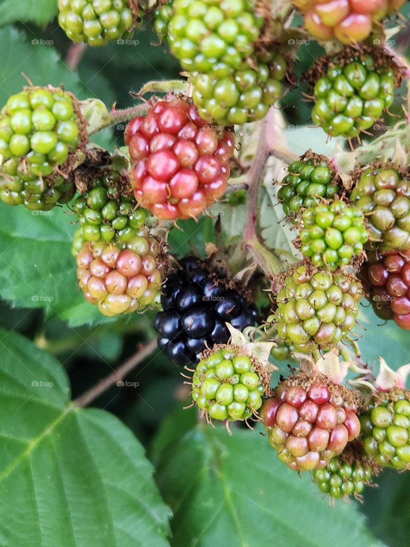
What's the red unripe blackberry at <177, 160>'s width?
0.018 metres
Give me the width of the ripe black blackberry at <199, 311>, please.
0.018 metres
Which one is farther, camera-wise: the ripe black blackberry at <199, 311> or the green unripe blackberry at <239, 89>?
the ripe black blackberry
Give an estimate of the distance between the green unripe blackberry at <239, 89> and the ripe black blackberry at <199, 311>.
0.052 metres
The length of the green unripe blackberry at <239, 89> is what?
0.014 metres
